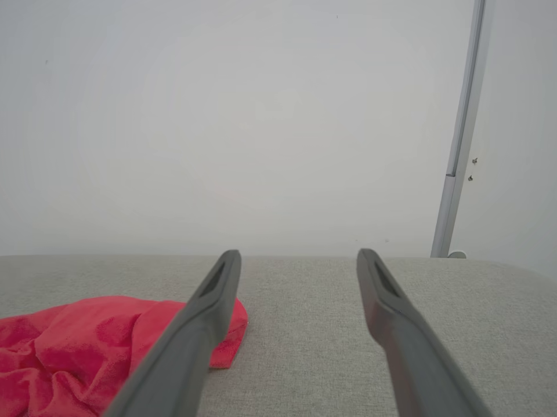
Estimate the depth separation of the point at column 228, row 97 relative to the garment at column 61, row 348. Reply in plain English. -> That's about 328 millimetres.
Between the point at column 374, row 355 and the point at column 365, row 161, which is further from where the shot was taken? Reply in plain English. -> The point at column 365, row 161, it's more distant.
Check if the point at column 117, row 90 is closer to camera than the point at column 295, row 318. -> no
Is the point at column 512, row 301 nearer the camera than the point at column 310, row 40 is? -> yes
